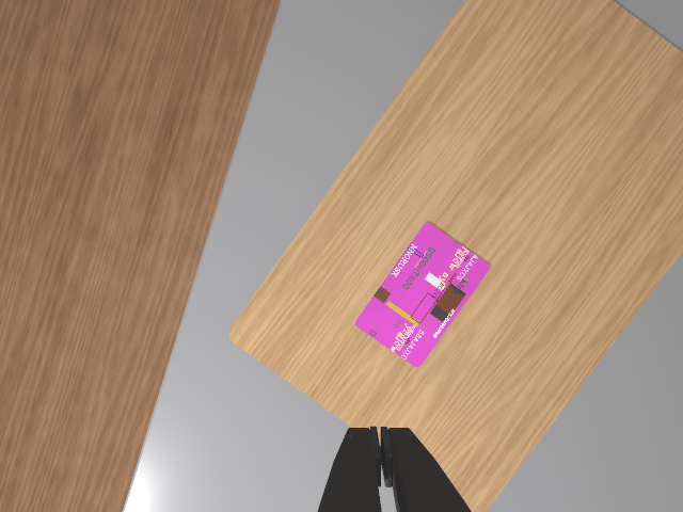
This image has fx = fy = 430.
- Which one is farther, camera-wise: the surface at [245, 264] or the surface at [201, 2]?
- The surface at [201, 2].
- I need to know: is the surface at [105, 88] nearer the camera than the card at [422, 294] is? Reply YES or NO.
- NO.
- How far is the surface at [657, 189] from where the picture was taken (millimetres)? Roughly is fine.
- 290 mm.
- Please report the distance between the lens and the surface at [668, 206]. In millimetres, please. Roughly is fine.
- 290 mm.
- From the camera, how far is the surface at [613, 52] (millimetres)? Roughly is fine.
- 286 mm.
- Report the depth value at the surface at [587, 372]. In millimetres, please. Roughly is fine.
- 295 mm.
